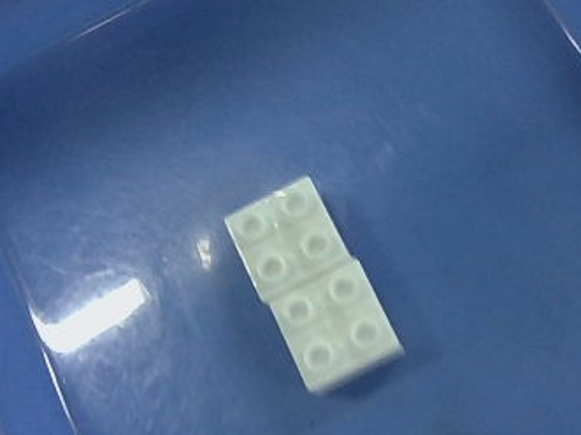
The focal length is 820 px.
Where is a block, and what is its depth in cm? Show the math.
Pixel: (337, 334)
Edge pixels: (311, 281), (357, 374)
Size in pixels = √((357 - 311)² + (374 - 281)²) = 104 px
Actual size ≈ 3.3 cm
Distance = focal length × actual size / size in pixels = 820 × 3.3 / 104 = 26.0 cm
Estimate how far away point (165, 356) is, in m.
0.280
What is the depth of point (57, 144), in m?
0.307
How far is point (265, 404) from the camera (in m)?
0.272
